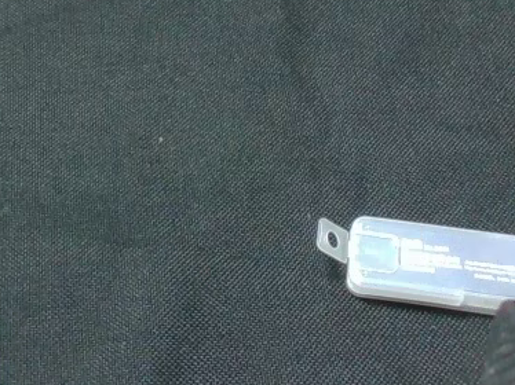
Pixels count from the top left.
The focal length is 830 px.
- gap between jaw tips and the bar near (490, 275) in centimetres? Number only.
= 27.5
